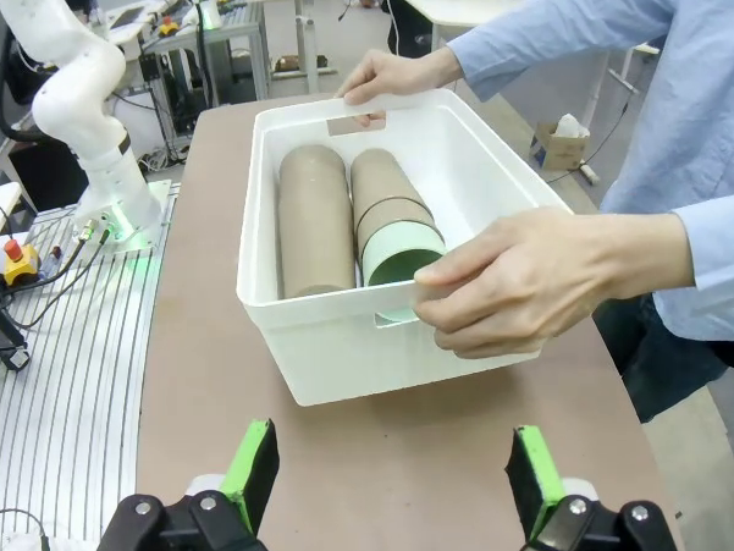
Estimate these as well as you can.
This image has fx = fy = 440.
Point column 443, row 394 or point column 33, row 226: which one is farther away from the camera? point column 33, row 226
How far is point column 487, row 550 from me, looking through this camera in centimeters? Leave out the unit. 37.0
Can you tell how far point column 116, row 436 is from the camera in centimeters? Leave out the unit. 58.2
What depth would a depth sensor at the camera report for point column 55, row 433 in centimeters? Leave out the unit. 57.4
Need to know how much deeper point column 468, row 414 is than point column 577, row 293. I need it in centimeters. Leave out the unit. 22.2
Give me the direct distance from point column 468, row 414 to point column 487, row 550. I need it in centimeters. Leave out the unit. 15.7
